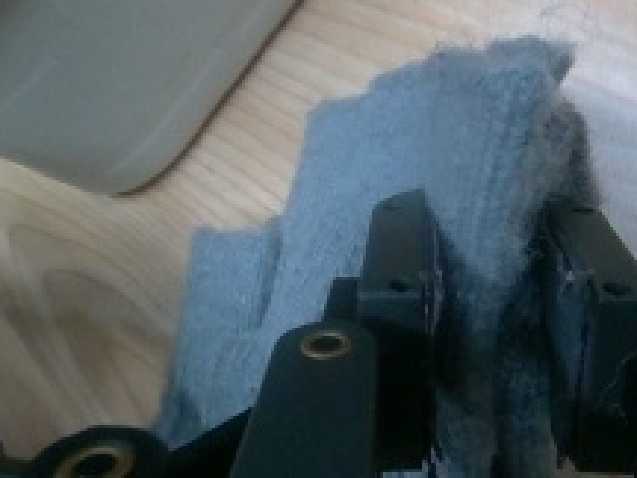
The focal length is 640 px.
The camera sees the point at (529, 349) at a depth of 9.0 cm.
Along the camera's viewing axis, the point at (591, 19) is 15.2 cm out.
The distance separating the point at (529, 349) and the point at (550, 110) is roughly 3.6 cm.
